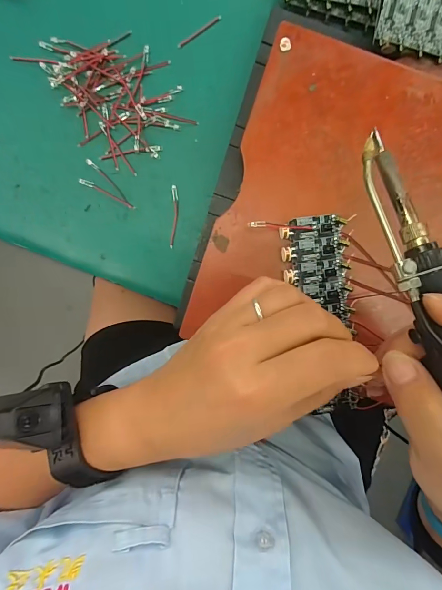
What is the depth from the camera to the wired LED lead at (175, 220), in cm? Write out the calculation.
Opposite edges: (175, 185), (173, 248)
True size parallel to the image plane ~ 5.1 cm
Apparent size = sqrt((175 - 173)**2 + (248 - 185)**2) = 63 px
Focal length ~ 340 px
Depth = focal length * true size / apparent size = 340 * 5.1 / 63 = 27.5 cm
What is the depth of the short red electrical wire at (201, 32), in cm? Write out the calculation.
Opposite edges: (178, 48), (221, 16)
True size parallel to the image plane ~ 4.1 cm
Apparent size = sqrt((221 - 178)**2 + (48 - 16)**2) = 54 px
Depth = focal length * true size / apparent size = 340 * 4.1 / 54 = 25.8 cm
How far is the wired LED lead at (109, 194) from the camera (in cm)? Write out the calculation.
Opposite edges: (78, 179), (133, 207)
True size parallel to the image plane ~ 5.0 cm
Apparent size = sqrt((133 - 78)**2 + (207 - 179)**2) = 62 px
Depth = focal length * true size / apparent size = 340 * 5.0 / 62 = 27.4 cm
